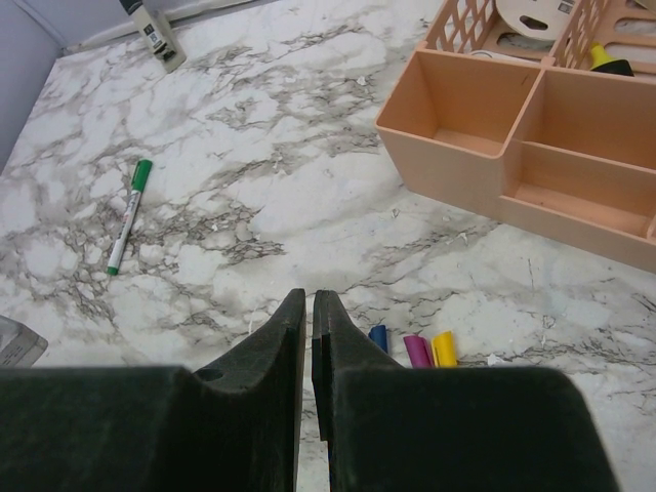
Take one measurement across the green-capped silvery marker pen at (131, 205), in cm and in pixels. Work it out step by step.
Physical size ≈ 13.9 cm
Opposite edges: (109, 274), (146, 160)
Size in pixels = √((146 - 109)² + (274 - 160)²) = 120 px
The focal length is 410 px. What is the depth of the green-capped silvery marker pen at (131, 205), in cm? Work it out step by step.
Distance from the camera = focal length × physical size / size in pixels = 410 × 13.9 / 120 = 47.5 cm
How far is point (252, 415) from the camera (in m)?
0.048
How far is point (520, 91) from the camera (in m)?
0.250
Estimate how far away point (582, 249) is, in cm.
26.6
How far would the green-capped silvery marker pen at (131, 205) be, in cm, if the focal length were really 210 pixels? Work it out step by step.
Distance from the camera = focal length × physical size / size in pixels = 210 × 13.9 / 120 = 24.3 cm
